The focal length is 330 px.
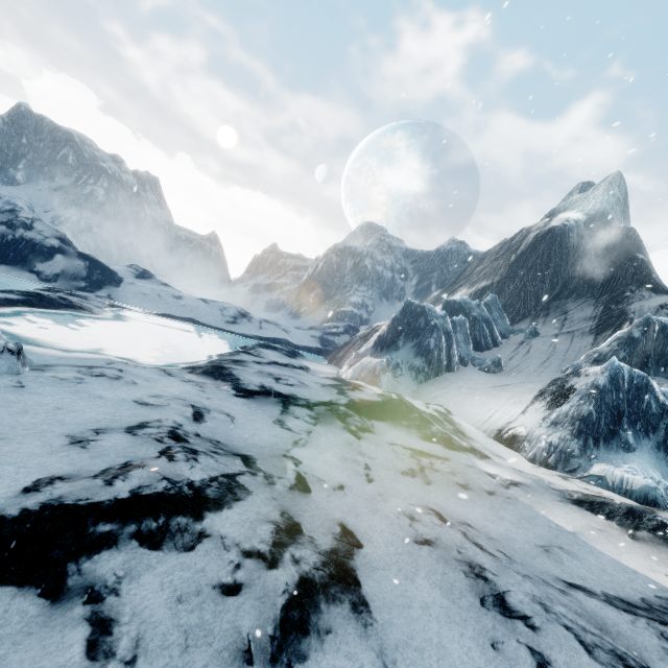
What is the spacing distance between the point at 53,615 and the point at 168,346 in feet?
63.9

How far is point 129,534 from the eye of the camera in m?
3.89

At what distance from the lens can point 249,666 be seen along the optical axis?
10.1 feet

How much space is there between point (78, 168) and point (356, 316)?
71.5m

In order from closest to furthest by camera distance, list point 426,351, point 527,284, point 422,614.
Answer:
point 422,614 < point 426,351 < point 527,284

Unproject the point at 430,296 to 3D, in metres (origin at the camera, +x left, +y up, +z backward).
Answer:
(-14.02, 5.38, -48.50)

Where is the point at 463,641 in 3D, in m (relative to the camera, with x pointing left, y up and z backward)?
(-1.66, -3.91, -4.25)

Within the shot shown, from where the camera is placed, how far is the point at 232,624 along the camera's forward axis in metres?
3.37

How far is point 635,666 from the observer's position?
433 cm

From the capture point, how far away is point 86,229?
68125mm

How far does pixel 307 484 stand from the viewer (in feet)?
21.9

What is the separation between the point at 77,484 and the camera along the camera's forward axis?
437cm

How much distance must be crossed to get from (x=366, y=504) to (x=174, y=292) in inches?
1624

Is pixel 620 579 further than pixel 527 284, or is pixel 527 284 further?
pixel 527 284

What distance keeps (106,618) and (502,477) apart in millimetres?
10783

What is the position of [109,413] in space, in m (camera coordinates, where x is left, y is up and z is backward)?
(4.94, -1.75, -7.33)

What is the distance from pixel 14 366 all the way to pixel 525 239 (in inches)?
1930

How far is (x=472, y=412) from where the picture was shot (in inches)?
787

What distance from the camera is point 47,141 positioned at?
7306cm

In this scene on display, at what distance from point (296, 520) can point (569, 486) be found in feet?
35.1

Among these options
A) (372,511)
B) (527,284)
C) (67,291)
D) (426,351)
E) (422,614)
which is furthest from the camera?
(527,284)

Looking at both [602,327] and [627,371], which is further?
[602,327]

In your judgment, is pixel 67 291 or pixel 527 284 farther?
pixel 527 284
